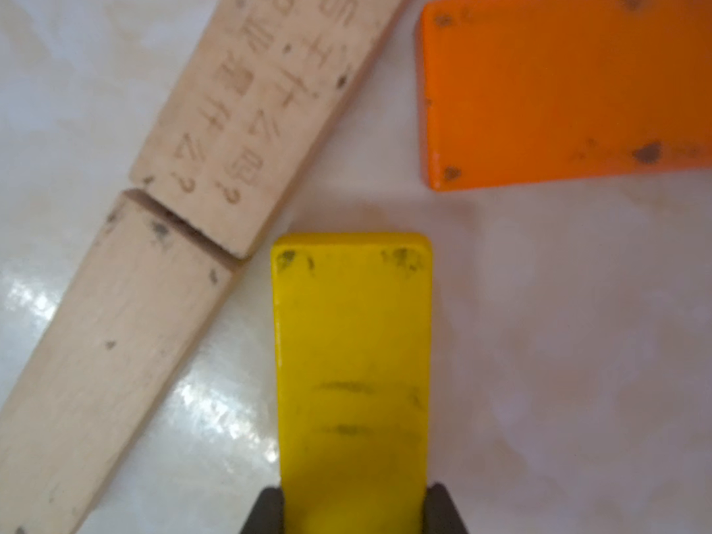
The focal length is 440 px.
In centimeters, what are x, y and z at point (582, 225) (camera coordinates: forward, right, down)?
(9.2, 4.6, -0.8)

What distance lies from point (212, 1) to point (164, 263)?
0.157 ft

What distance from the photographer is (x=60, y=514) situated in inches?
3.65

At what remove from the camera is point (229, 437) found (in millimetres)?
104

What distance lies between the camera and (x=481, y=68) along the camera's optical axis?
7.4cm

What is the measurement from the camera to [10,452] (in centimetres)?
9.0

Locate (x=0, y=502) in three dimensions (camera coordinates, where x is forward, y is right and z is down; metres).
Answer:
(0.092, -0.076, 0.046)

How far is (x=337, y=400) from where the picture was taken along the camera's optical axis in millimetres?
82

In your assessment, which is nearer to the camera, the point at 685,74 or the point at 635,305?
the point at 685,74

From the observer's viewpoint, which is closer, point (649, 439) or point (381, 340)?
point (381, 340)

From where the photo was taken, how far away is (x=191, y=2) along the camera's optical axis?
0.275 ft

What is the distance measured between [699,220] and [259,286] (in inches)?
3.60

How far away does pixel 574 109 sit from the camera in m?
0.075

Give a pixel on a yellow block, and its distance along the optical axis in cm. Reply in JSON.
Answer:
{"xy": [351, 343], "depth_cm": 8.1}

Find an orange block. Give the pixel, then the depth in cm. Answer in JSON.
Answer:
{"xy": [700, 70], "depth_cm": 7.4}

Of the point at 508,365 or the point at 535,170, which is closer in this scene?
the point at 535,170

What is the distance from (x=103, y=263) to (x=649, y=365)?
0.373 ft

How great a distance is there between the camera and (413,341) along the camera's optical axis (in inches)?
3.15

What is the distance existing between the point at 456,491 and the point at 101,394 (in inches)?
3.17
